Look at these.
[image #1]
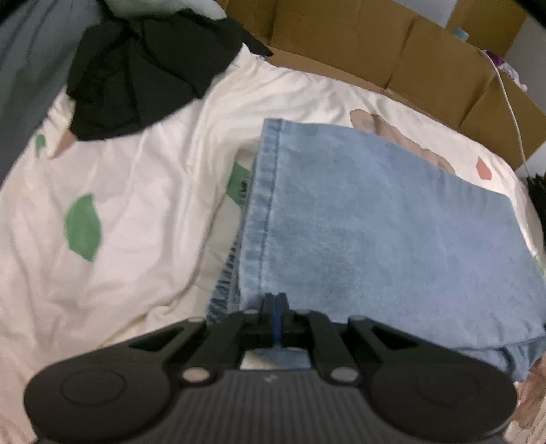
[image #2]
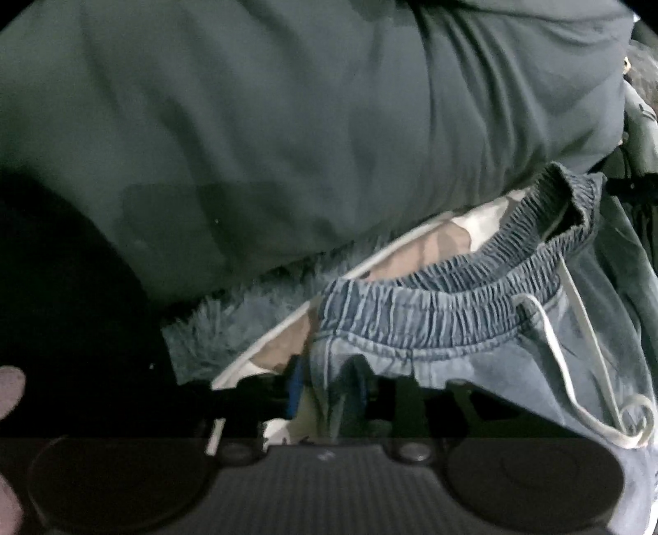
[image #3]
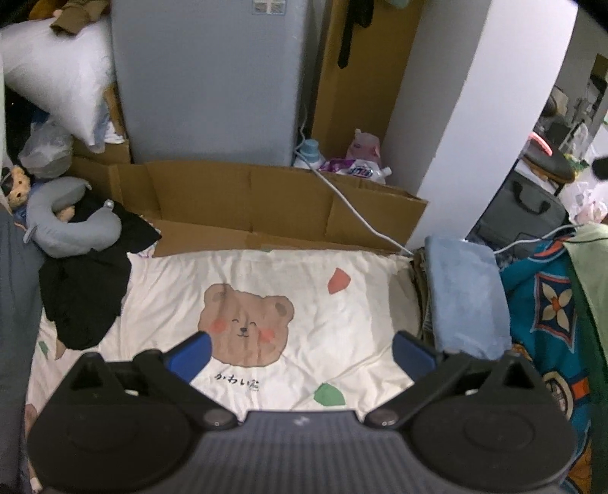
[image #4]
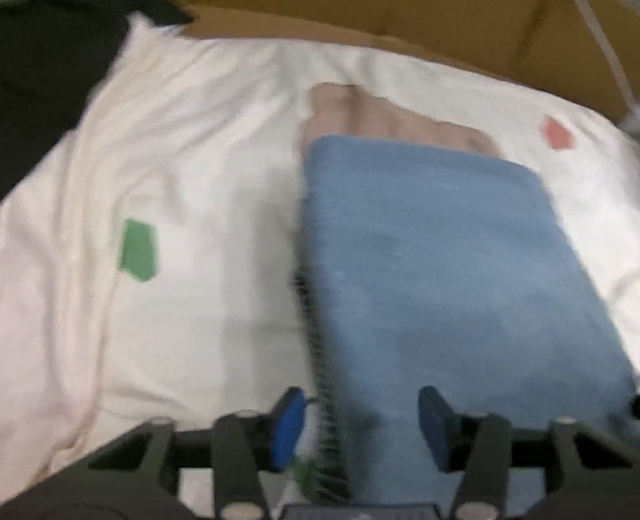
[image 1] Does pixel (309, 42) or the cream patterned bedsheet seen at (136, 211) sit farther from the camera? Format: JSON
{"answer": "pixel (309, 42)"}
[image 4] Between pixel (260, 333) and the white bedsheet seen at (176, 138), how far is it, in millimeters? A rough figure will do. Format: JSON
{"answer_mm": 187}
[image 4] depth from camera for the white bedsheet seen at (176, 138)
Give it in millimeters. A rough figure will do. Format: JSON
{"answer_mm": 319}
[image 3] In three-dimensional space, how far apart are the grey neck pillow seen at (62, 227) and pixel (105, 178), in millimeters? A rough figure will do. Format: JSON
{"answer_mm": 184}
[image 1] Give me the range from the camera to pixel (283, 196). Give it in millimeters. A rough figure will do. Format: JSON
{"answer_mm": 199}
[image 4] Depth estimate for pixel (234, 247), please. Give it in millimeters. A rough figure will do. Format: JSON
{"answer_mm": 277}
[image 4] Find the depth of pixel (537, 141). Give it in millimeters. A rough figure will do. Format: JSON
{"answer_mm": 418}
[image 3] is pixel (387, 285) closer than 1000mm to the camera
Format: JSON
{"answer": true}
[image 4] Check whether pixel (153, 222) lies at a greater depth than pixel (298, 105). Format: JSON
{"answer": false}
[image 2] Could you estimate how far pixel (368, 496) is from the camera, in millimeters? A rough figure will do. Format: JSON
{"answer_mm": 44}
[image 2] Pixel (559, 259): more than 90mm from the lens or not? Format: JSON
{"answer": true}
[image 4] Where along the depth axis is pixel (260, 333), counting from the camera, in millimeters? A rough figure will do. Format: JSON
{"answer_mm": 250}
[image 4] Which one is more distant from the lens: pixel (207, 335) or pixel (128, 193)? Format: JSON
{"answer": "pixel (128, 193)"}
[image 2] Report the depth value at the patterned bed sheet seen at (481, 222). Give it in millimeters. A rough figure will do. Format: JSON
{"answer_mm": 265}
